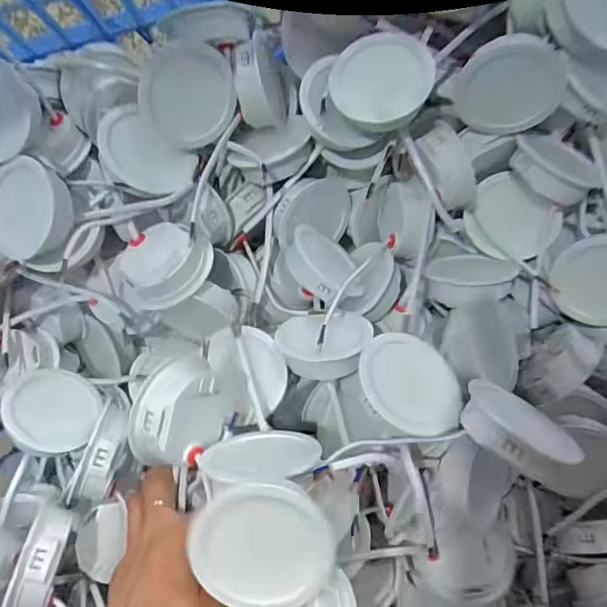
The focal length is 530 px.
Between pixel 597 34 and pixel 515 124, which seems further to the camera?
pixel 515 124

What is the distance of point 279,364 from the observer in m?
0.390

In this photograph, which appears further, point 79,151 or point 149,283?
point 79,151

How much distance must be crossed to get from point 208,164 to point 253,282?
0.099 m

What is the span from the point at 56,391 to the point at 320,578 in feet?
0.873

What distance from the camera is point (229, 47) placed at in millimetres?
386

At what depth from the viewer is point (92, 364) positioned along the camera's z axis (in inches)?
19.14

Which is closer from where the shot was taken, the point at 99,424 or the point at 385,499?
the point at 99,424

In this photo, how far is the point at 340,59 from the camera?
37.5 cm

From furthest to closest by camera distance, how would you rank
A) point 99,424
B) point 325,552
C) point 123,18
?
1. point 123,18
2. point 99,424
3. point 325,552

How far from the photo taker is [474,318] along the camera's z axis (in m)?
0.362

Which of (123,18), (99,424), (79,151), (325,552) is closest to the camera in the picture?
(325,552)

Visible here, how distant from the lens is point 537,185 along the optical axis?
15.19 inches

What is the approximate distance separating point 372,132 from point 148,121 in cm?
16.2

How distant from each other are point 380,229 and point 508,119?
13.0 cm

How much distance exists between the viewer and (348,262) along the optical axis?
0.447 meters

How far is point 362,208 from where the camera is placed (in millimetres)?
449

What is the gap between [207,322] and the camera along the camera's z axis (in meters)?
0.444

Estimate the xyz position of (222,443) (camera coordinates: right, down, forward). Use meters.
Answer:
(-0.053, 0.091, 0.343)

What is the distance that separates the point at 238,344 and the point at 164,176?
13.7cm

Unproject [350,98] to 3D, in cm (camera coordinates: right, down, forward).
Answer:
(3.3, -14.5, 37.1)

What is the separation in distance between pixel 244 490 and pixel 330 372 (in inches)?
5.67

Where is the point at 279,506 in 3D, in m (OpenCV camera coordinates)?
(-0.012, 0.100, 0.260)
